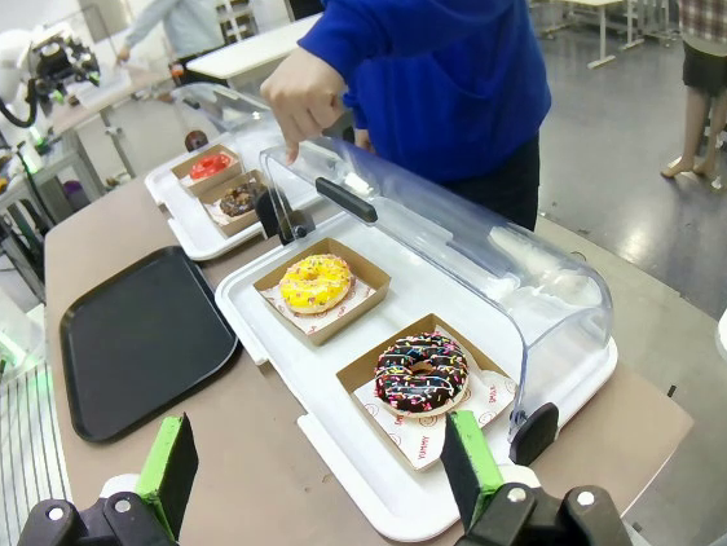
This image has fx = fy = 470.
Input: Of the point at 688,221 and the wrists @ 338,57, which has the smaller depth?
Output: wrists @ 338,57
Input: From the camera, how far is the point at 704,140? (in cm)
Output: 191
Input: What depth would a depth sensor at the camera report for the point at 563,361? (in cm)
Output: 36
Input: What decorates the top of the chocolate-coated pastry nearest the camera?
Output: It has colourful sprinkles and thin lines of light icing.
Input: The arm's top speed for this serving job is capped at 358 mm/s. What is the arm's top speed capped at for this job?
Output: 358 mm/s
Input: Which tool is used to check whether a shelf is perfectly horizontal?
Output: A spirit level
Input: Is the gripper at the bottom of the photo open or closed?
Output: The gripper is open, with a wide gap between its jaws.
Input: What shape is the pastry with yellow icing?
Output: Ring
